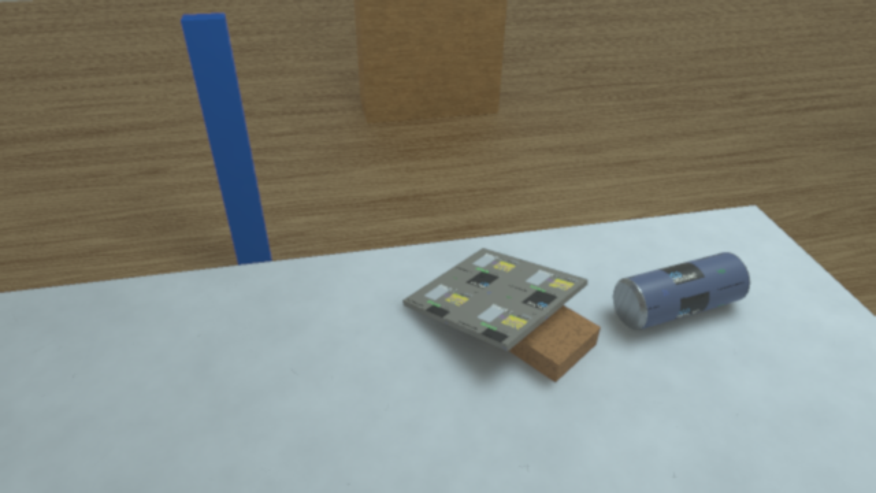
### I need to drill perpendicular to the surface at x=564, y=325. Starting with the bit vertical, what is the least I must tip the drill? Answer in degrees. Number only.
0

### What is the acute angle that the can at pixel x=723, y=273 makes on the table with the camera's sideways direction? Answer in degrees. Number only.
21

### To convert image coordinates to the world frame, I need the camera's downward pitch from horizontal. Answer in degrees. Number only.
38

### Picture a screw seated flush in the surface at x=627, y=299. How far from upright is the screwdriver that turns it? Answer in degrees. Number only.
90

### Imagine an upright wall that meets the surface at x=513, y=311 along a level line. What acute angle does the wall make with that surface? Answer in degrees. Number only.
75

